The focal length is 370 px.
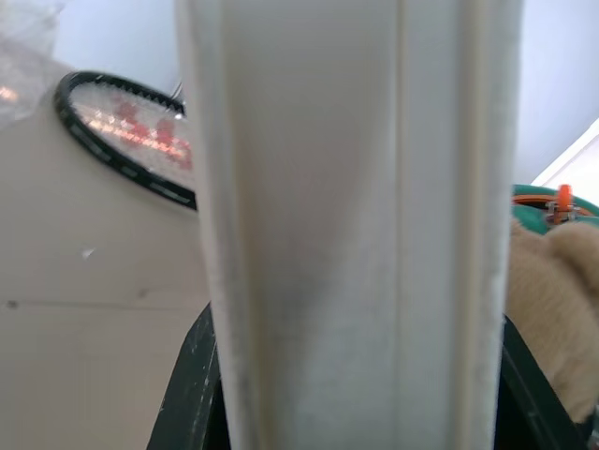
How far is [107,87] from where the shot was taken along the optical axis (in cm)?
51.2

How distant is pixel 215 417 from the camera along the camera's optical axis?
59 millimetres

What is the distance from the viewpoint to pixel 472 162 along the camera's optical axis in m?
0.06

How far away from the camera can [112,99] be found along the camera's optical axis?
0.50 meters

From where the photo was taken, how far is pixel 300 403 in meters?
0.06

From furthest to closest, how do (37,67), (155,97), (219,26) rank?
1. (155,97)
2. (37,67)
3. (219,26)

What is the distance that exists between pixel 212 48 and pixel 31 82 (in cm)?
43.1

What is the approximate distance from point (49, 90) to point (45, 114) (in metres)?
0.04

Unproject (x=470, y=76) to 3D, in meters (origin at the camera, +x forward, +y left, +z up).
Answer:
(0.058, -0.027, 0.024)

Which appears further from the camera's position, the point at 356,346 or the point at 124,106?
the point at 124,106

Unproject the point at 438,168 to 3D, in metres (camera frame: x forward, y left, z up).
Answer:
(0.060, -0.023, 0.009)

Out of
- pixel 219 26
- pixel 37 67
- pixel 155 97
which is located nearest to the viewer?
pixel 219 26

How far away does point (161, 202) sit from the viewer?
417 mm

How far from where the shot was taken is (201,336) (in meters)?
0.07

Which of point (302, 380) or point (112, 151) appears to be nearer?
point (302, 380)

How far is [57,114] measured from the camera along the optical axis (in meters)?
0.41

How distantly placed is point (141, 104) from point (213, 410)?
58.7 cm

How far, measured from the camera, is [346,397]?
61 mm

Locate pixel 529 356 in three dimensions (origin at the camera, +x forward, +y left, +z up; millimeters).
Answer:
(67, -42, -24)

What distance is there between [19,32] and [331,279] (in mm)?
452

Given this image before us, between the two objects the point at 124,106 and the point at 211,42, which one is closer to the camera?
the point at 211,42

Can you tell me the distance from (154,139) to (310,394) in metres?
0.51
